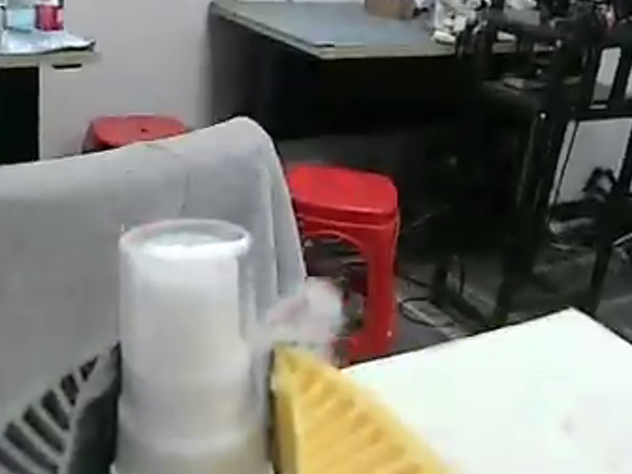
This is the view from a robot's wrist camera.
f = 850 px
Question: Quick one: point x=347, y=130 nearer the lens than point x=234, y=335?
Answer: Nope

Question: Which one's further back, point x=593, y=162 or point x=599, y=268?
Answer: Point x=593, y=162

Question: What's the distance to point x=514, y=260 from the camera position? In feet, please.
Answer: About 7.0 ft

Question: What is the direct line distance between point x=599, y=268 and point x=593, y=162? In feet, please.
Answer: About 1.7 ft

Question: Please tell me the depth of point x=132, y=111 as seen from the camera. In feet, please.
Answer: About 7.9 ft

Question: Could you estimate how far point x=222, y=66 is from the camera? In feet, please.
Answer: About 8.2 ft

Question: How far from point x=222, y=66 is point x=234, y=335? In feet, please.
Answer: About 8.1 ft

